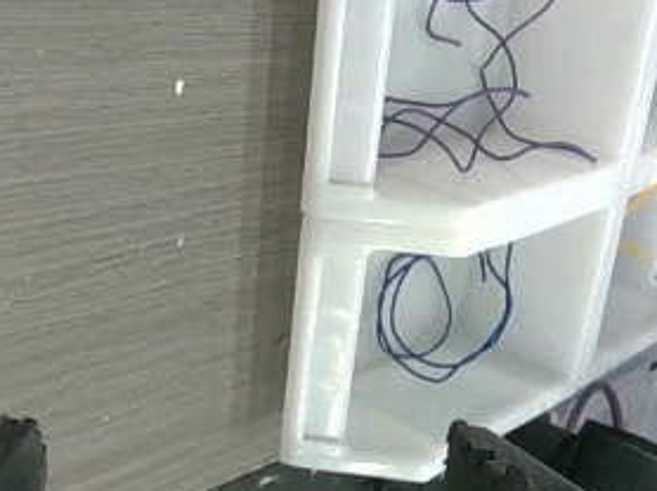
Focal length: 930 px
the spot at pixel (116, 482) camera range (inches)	15
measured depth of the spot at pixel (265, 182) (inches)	16
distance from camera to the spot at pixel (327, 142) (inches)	15
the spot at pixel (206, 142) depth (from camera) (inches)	15
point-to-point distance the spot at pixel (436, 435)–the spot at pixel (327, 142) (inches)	6
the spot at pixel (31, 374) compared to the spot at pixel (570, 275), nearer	spot at pixel (31, 374)
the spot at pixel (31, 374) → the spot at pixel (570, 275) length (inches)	11
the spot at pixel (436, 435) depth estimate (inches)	17
